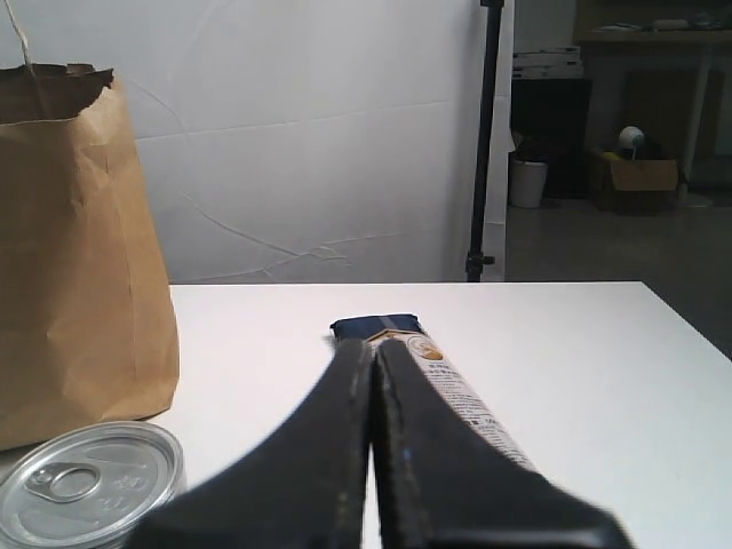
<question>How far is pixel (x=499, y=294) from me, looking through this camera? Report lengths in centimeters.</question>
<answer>around 71 centimeters</answer>
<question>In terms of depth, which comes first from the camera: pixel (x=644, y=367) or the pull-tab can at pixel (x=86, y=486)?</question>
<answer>the pull-tab can at pixel (x=86, y=486)</answer>
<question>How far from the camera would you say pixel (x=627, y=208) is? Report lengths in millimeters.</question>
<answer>around 3272 millimeters</answer>
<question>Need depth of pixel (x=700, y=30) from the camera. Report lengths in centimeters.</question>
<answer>around 329 centimeters</answer>
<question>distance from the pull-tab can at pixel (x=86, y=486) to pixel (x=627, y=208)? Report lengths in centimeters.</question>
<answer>around 345 centimeters</answer>
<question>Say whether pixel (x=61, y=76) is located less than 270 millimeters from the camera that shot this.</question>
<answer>no</answer>
